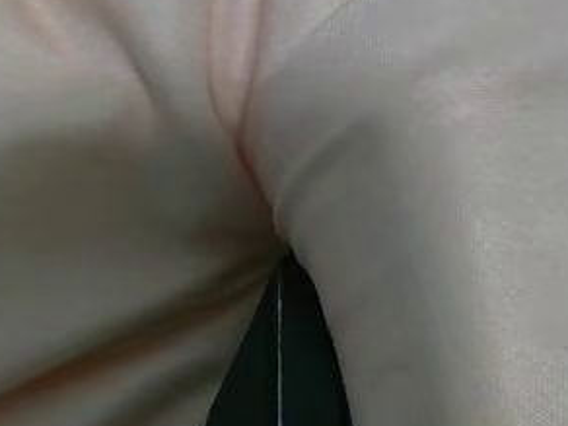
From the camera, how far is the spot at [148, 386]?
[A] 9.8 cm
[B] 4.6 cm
A
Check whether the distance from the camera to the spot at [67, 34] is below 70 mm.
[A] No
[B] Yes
A
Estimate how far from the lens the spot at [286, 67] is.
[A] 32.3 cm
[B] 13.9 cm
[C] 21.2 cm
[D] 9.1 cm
D
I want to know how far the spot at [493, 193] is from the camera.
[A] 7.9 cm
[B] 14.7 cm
A
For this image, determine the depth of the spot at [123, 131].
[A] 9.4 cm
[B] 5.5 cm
A
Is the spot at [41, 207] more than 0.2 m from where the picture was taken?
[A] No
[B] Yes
A
